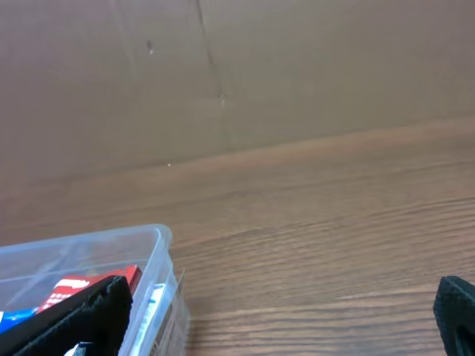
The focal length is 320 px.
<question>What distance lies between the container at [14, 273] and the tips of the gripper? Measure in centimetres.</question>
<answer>32</answer>
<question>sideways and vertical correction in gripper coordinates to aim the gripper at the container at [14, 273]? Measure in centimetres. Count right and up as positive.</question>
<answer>[-24, -13]</answer>
